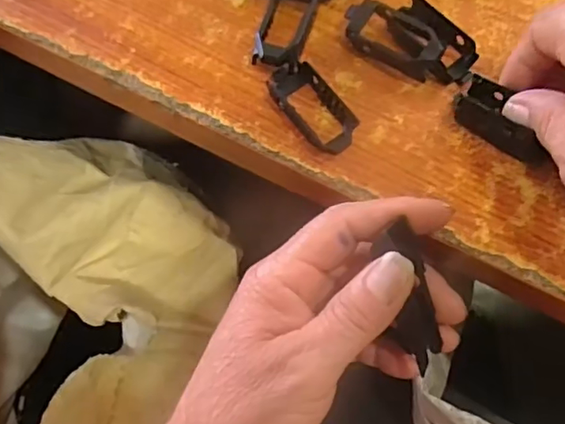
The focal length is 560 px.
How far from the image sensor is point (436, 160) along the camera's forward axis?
26.1 centimetres

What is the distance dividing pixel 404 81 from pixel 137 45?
5.29 inches

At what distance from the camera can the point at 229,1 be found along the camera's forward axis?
11.86 inches

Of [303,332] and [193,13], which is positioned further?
[193,13]

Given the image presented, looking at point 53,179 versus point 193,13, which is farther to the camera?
point 53,179

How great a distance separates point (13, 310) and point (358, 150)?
0.51 m

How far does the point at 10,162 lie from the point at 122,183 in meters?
0.07

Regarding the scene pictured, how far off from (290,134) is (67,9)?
0.14 metres

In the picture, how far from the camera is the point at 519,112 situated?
0.25 meters

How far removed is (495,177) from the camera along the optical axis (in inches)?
10.13

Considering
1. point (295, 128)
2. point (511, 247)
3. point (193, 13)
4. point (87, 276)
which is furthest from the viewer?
point (87, 276)

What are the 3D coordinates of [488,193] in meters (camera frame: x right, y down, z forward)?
(0.095, -0.009, 0.254)

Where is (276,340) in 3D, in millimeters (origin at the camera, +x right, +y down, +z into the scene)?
(-2, 50, 216)

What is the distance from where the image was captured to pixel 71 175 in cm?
43.5

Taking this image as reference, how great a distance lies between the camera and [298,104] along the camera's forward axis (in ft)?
0.91

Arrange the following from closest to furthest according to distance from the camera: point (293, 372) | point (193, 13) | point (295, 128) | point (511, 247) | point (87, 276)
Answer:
point (293, 372) → point (511, 247) → point (295, 128) → point (193, 13) → point (87, 276)

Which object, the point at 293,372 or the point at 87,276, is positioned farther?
the point at 87,276

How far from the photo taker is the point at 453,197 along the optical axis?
0.25 metres

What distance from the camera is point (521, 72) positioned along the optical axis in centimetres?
24.6

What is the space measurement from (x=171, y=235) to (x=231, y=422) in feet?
0.80

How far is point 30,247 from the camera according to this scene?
401mm

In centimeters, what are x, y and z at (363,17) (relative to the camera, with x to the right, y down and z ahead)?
(4.0, -9.4, 27.7)

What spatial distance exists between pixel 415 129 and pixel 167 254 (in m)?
0.23
